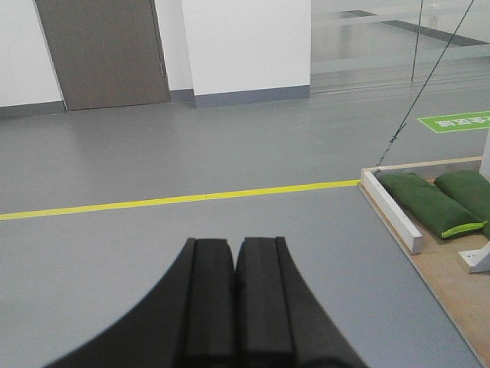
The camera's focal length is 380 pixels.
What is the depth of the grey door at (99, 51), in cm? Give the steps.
Actual size: about 89.8 cm
Endpoints: (51, 56), (161, 45)
Apparent size = sqrt((161 - 51)^2 + (56 - 45)^2) = 111 px
Depth = focal length * actual size / apparent size = 380 * 89.8 / 111 = 307.4 cm
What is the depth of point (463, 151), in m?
2.073
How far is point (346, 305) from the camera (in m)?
1.193
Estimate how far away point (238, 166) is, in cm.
211.5
